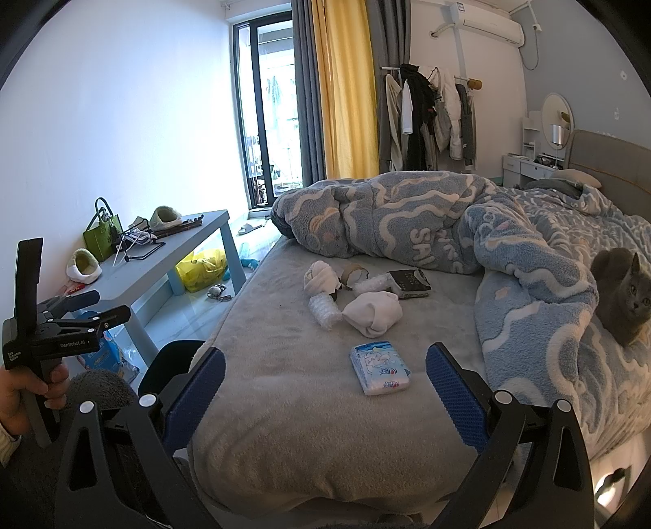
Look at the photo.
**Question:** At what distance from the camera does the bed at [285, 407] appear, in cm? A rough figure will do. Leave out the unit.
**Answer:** 25

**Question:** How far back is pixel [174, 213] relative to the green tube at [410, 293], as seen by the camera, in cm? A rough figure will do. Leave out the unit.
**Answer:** can't see any green tube

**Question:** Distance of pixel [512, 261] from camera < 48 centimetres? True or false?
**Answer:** true

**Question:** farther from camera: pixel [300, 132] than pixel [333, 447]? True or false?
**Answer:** true

